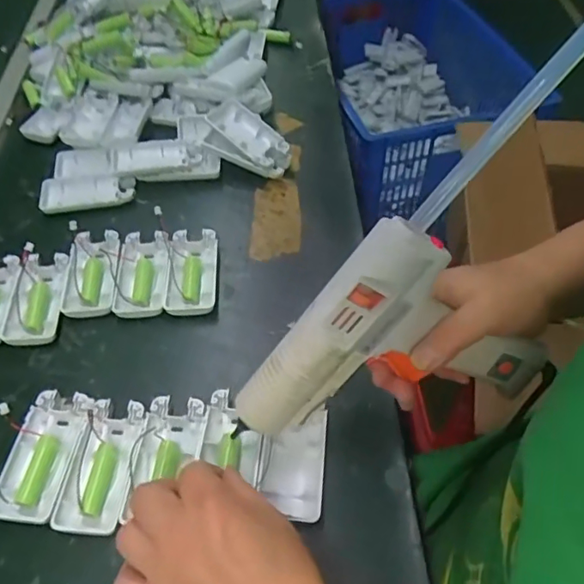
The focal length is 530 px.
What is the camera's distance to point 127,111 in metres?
0.65

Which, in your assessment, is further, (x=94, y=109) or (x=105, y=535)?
(x=94, y=109)

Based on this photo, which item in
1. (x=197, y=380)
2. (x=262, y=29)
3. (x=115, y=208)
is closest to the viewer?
(x=197, y=380)

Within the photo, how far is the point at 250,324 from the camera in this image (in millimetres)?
478

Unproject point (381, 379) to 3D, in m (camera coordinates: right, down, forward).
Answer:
(0.062, 0.060, 0.363)

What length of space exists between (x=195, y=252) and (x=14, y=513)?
266 millimetres

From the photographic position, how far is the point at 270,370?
34.9 cm

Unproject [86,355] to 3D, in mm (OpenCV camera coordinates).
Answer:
(-178, 55, 456)

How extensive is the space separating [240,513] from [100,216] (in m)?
0.37

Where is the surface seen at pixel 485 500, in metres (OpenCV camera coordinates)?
(0.140, 0.151, 0.382)

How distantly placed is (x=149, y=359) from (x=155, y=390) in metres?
0.03

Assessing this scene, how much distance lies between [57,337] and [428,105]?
1.54 m

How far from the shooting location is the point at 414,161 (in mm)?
1284

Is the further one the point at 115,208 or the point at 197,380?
the point at 115,208

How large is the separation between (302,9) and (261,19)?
3.59 inches

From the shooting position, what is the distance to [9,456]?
0.39 meters

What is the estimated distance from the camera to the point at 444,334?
32.7cm

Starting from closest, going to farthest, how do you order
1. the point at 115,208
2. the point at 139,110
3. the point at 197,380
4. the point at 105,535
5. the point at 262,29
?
the point at 105,535 < the point at 197,380 < the point at 115,208 < the point at 139,110 < the point at 262,29

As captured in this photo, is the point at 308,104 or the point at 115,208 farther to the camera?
the point at 308,104

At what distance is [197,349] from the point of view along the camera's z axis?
0.46 metres

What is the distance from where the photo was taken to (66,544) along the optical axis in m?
0.36

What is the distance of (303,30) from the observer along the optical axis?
0.79m

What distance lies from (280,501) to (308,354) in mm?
121
